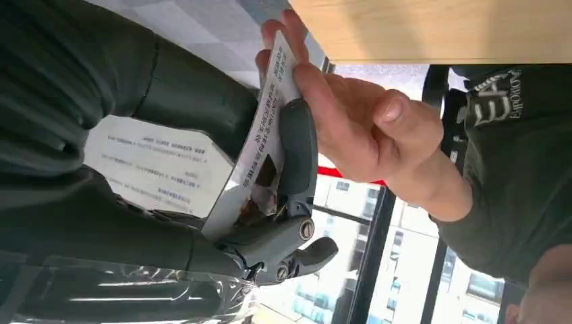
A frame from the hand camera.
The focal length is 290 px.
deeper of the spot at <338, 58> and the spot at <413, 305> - The spot at <413, 305>.
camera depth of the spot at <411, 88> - 2.23 m.
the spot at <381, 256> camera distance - 3.04 m.
